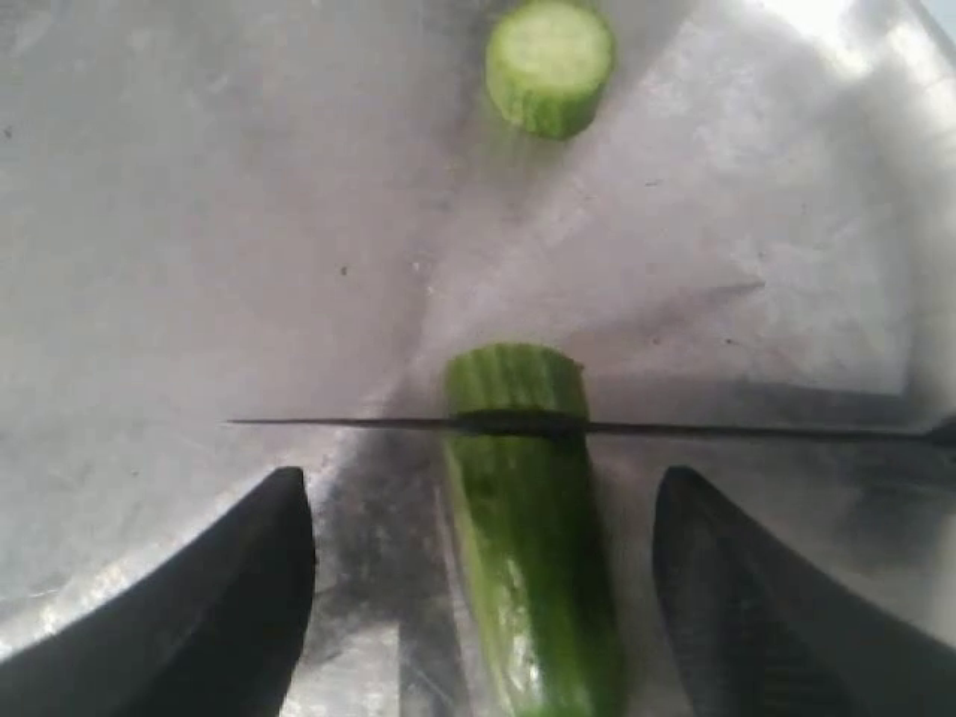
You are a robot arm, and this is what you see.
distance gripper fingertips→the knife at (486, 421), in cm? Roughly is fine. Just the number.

2

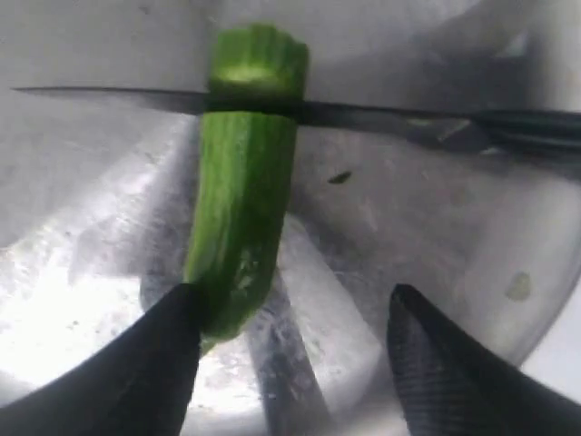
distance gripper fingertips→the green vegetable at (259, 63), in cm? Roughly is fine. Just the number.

7

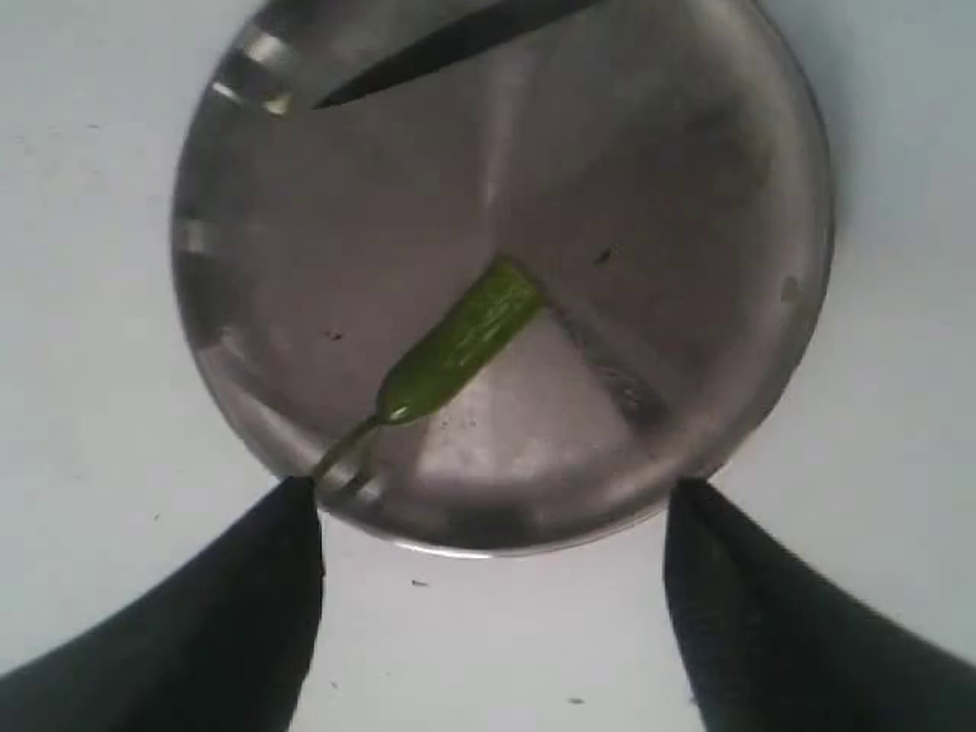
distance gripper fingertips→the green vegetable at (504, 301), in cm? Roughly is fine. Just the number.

17

